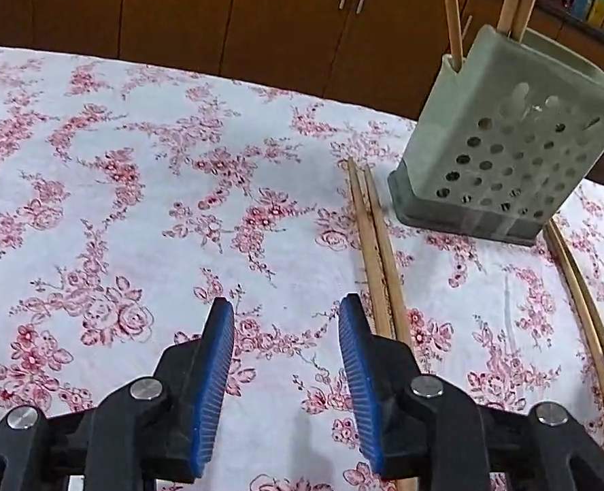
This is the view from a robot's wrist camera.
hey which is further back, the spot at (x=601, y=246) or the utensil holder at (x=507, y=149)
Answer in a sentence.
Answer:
Of the spot at (x=601, y=246) and the utensil holder at (x=507, y=149), the more remote from the camera is the spot at (x=601, y=246).
